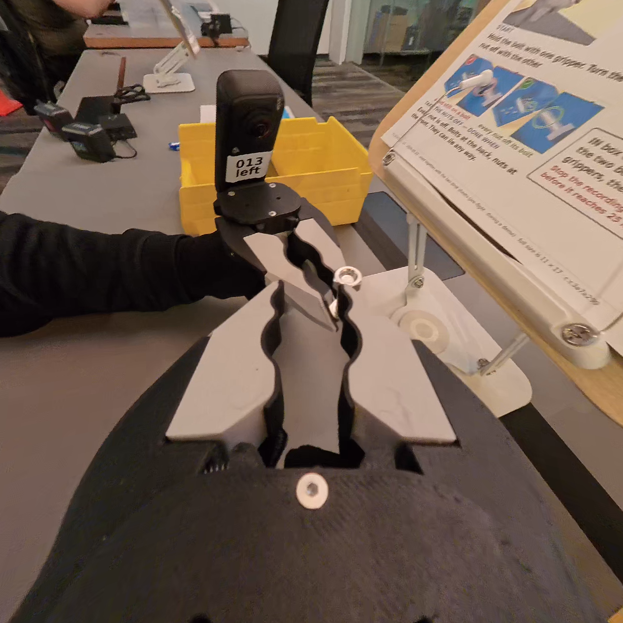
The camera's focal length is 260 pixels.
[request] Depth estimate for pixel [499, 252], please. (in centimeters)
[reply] Close to 15.7 cm.
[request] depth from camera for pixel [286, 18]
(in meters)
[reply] Somewhere near 1.284 m.
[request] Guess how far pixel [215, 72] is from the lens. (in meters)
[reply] Somewhere near 1.081 m.
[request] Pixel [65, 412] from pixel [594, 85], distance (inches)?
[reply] Around 19.5 in.
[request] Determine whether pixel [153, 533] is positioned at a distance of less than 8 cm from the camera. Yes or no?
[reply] Yes
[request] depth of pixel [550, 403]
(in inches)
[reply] Roughly 11.4 in from the viewpoint.
